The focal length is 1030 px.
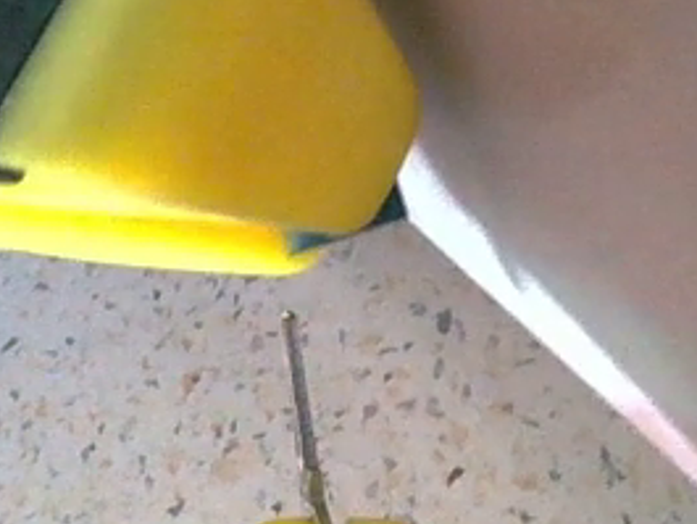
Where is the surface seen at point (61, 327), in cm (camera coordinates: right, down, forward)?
(-6.2, 1.4, 22.4)

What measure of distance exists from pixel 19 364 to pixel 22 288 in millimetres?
19

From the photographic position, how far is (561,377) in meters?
0.184

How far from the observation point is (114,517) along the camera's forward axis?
198 millimetres

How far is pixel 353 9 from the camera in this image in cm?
8.9

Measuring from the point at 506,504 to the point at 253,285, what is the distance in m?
0.069

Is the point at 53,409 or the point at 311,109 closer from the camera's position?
the point at 311,109

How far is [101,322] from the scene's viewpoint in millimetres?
221

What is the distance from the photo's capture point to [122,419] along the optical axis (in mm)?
208

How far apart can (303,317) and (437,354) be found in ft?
0.096

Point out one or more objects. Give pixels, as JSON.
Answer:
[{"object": "key", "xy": [306, 422]}]

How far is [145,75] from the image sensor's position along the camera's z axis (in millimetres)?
76

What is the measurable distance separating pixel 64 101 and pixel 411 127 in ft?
0.124

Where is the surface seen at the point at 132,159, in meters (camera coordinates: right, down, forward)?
(-0.016, -0.008, 0.077)

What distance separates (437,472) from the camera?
183 mm

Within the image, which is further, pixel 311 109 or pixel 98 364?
pixel 98 364

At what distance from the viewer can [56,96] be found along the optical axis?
0.072 metres
